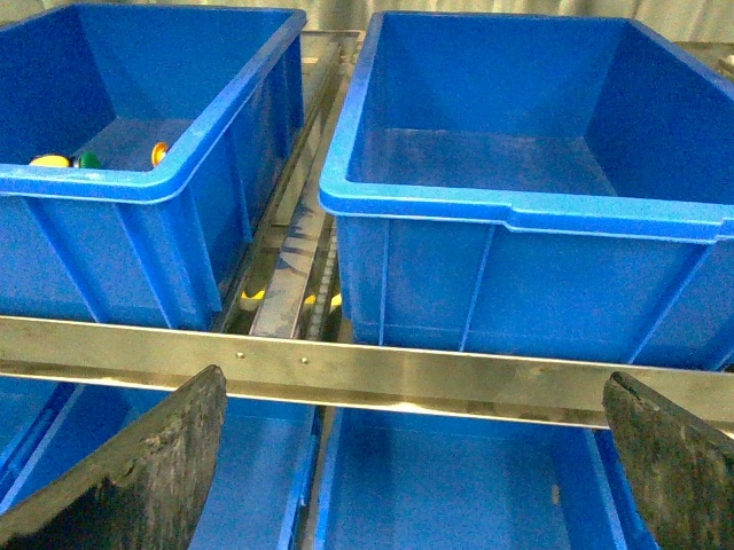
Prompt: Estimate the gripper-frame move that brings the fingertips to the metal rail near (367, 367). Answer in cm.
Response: left by 0.7 centimetres; down by 16.7 centimetres; forward by 19.8 centimetres

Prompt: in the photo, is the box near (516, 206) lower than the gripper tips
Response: no

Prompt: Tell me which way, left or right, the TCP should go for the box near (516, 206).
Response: right

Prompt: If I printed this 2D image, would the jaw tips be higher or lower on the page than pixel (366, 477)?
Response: higher

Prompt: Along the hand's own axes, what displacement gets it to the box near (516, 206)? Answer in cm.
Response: right by 7.8 centimetres; down by 2.5 centimetres; forward by 17.1 centimetres

